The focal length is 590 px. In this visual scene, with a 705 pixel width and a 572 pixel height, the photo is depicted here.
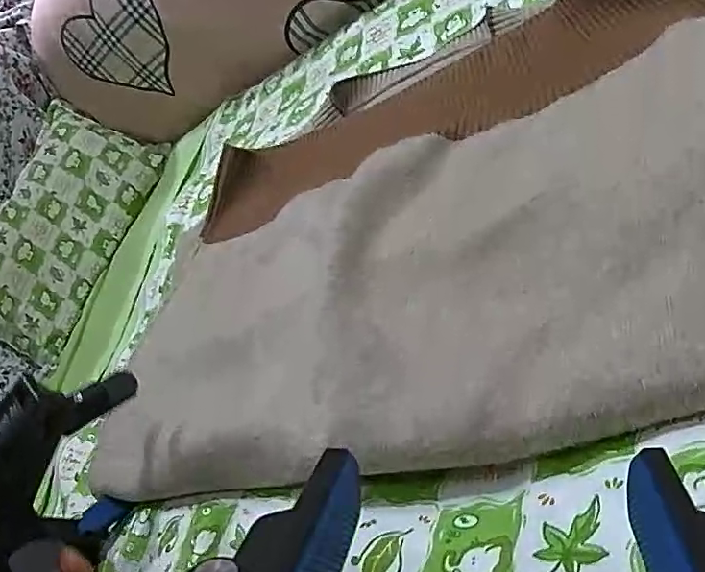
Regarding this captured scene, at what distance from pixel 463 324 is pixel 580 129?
0.362 feet

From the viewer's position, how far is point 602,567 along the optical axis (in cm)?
14.1

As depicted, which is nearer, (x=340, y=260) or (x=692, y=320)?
(x=692, y=320)

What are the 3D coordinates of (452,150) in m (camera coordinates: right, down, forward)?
(0.054, -0.075, 0.320)

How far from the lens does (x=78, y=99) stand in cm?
81.1

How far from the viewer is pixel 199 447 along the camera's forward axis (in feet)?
0.998

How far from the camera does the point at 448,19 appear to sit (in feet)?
1.484

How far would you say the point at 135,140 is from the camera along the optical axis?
0.818 metres

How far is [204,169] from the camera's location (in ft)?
2.157

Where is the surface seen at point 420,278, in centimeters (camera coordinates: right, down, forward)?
(3.0, -0.3, 26.4)

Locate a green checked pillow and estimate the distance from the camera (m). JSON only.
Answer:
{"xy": [57, 233], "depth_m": 0.748}

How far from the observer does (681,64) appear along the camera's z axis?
231 millimetres

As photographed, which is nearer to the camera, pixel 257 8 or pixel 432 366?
pixel 432 366

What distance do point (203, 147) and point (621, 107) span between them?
1.822 feet

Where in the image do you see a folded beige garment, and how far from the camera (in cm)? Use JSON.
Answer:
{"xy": [556, 272], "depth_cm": 21.1}

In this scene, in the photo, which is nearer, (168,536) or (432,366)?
(432,366)

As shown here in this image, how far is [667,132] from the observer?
20.9 cm

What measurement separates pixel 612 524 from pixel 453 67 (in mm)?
314

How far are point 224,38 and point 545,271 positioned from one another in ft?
1.840

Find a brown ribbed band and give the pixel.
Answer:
(479, 80)
